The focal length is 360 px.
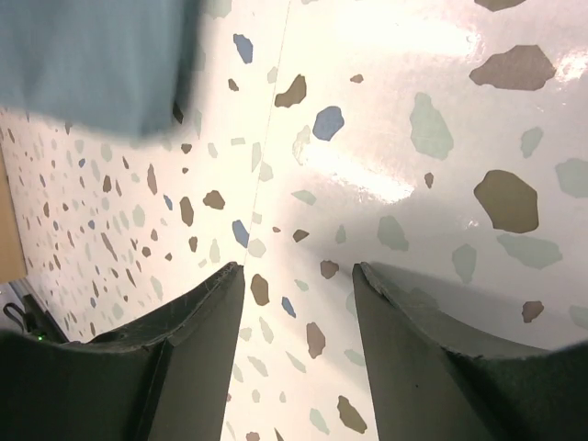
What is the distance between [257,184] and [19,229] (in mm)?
512

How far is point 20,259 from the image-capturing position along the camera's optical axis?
1.775 ft

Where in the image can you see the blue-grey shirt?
(91, 55)

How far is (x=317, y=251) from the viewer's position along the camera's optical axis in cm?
16.4

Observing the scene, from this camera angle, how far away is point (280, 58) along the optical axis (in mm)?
151

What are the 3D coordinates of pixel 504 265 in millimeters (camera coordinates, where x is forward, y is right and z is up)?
(115, 65, -13)

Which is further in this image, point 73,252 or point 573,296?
point 73,252

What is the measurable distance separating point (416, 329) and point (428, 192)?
0.198ft

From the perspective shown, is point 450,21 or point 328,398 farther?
point 328,398

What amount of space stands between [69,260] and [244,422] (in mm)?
290

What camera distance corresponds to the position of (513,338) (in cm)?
11.9

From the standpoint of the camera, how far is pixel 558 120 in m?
0.097

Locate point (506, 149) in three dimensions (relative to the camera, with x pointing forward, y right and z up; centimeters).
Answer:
(10.6, 6.1, 2.3)

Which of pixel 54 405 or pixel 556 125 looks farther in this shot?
pixel 556 125

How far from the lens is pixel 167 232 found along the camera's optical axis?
0.247 meters

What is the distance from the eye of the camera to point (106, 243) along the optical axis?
321 mm

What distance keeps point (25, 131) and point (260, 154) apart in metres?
0.364

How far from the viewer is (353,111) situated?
0.445 feet
